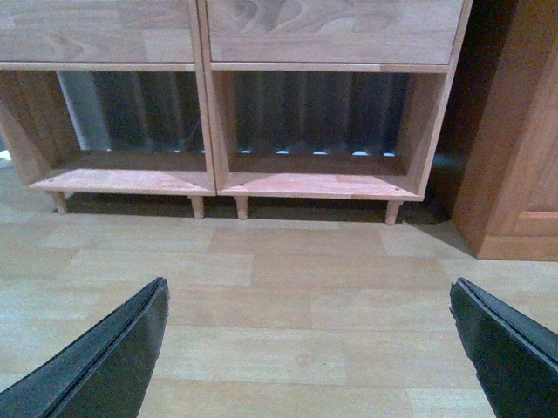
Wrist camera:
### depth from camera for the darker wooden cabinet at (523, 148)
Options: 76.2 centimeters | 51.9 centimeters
76.2 centimeters

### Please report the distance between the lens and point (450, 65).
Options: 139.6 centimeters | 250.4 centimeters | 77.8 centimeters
77.8 centimeters

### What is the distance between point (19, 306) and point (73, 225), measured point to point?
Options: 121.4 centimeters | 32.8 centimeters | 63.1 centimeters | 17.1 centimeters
32.8 centimeters

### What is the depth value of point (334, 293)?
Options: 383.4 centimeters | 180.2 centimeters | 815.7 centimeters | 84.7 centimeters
84.7 centimeters

